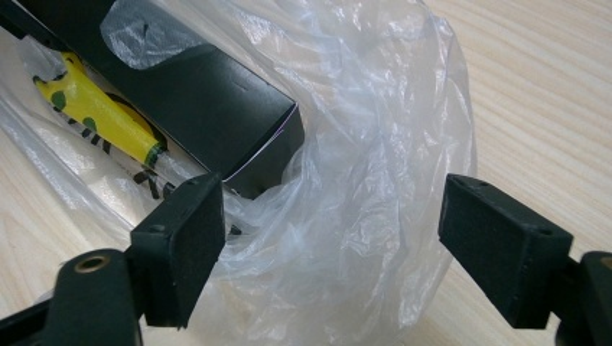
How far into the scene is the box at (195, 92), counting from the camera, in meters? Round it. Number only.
0.15
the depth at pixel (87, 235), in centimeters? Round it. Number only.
18
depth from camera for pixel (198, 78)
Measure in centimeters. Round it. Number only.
15
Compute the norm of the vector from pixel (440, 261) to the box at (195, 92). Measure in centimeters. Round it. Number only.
15
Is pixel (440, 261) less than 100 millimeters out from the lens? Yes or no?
No
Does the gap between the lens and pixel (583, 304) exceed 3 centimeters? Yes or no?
Yes
